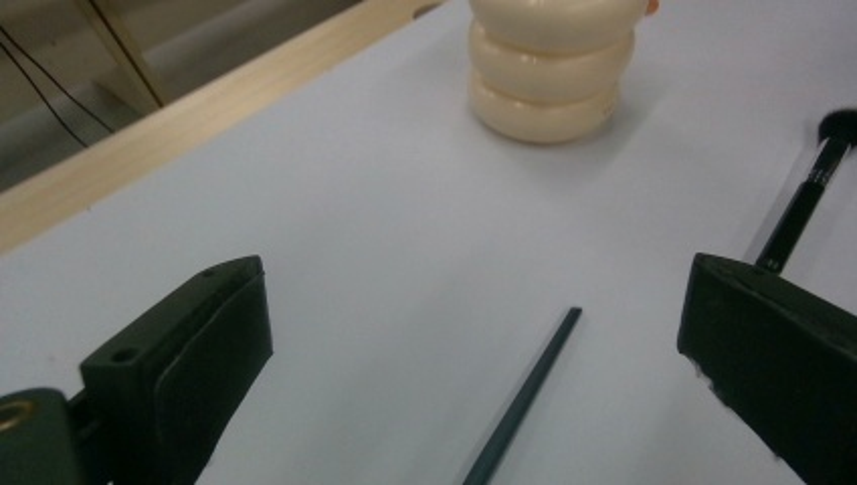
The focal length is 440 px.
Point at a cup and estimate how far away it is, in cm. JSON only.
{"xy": [550, 71], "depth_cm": 24.9}
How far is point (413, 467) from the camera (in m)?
0.18
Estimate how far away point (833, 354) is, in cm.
6.1
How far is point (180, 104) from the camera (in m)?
0.38
